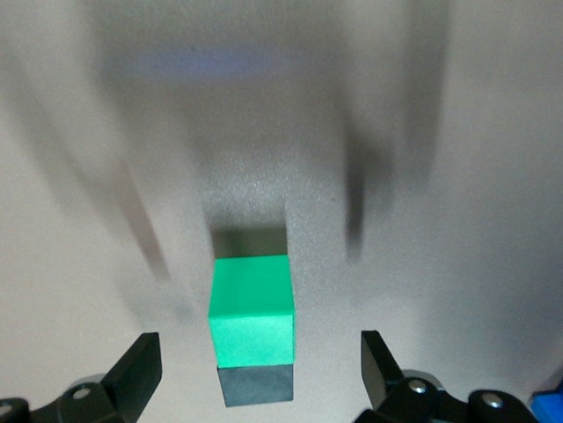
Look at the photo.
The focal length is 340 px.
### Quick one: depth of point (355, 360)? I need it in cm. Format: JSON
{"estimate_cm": 23}

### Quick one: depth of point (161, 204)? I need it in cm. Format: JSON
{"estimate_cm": 15}

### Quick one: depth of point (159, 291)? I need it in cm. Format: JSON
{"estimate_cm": 18}

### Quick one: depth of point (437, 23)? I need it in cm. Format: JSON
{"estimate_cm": 12}

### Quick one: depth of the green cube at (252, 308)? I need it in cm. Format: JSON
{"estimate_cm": 14}

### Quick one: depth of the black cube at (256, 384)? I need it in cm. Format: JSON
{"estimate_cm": 18}

